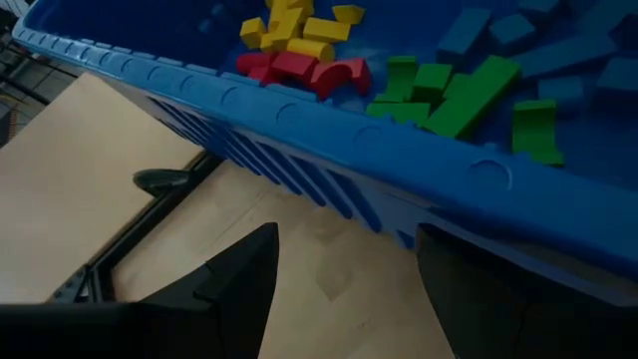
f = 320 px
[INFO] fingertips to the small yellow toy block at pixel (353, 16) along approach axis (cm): 37.5
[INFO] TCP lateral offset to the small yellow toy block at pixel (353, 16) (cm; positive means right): 3.1
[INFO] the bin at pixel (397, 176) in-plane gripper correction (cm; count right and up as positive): 1.1, 2.6
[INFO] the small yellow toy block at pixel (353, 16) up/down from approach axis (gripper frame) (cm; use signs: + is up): 11.7
